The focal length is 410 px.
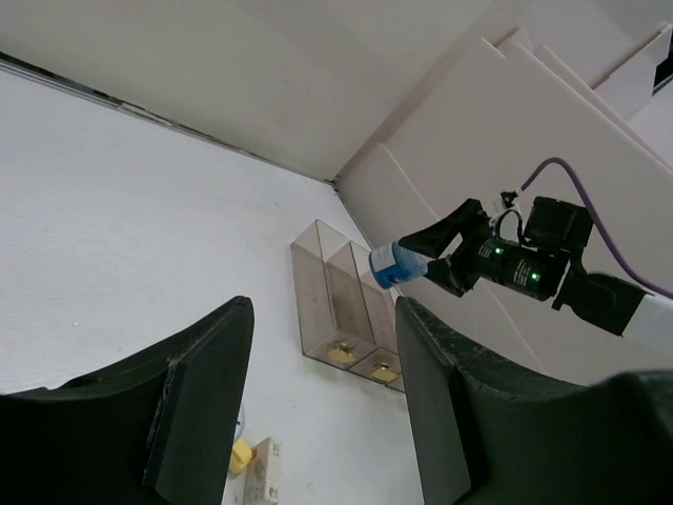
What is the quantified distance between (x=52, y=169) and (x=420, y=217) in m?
0.72

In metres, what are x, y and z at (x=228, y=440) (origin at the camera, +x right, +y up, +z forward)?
(-0.032, -0.052, 0.117)

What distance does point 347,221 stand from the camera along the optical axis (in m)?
0.94

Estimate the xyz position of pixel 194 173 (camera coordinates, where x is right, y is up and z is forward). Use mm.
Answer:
(-218, 129, 617)

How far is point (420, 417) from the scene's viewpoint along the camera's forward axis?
0.338 ft

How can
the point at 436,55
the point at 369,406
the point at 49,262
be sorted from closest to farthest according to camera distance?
the point at 49,262
the point at 369,406
the point at 436,55

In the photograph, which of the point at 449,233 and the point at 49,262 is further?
the point at 449,233

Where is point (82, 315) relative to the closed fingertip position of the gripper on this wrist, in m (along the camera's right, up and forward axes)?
(-0.215, -0.032, 0.201)

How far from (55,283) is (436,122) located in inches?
32.47

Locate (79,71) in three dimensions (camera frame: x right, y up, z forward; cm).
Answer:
(-35.2, 25.4, 55.1)

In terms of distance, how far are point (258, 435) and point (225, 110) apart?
552 mm

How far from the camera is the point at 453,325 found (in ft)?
2.92

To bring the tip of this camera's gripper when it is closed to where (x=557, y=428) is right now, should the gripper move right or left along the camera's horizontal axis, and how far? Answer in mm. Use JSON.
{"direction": "right", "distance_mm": 30}

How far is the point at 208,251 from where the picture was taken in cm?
52.4

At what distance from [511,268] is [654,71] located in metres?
1.59

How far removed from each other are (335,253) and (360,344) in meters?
0.22

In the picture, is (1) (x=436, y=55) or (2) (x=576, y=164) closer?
(2) (x=576, y=164)

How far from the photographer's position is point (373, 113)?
0.94 meters

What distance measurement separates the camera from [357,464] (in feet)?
1.56

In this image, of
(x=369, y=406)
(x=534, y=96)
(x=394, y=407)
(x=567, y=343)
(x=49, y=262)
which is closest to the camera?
(x=49, y=262)

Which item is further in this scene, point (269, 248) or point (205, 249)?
point (269, 248)

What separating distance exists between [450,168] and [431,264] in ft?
1.28

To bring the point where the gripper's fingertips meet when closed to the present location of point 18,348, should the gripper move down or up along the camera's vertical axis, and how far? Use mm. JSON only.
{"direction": "down", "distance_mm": 50}

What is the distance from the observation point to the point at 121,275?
40.6cm

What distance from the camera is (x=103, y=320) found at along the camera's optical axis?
1.185 ft

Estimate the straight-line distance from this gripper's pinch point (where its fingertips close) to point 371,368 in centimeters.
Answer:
45.5

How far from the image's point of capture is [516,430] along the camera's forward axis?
0.164 feet
